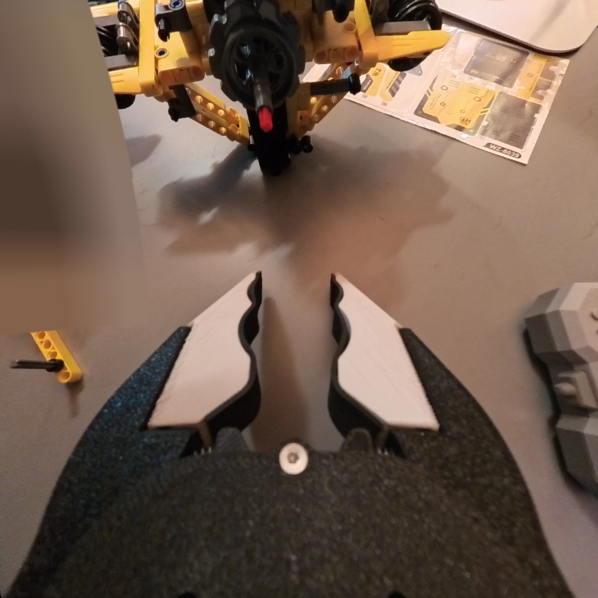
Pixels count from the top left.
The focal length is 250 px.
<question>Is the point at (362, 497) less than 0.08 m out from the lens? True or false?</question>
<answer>True.</answer>
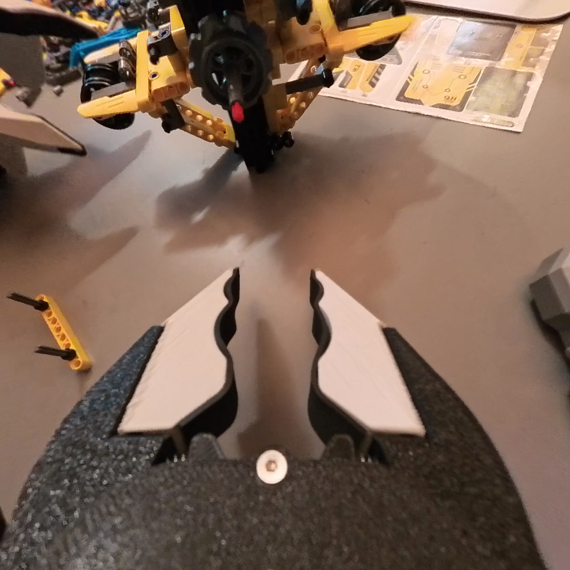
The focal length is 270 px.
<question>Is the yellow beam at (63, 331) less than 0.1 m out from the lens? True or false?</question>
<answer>False.</answer>
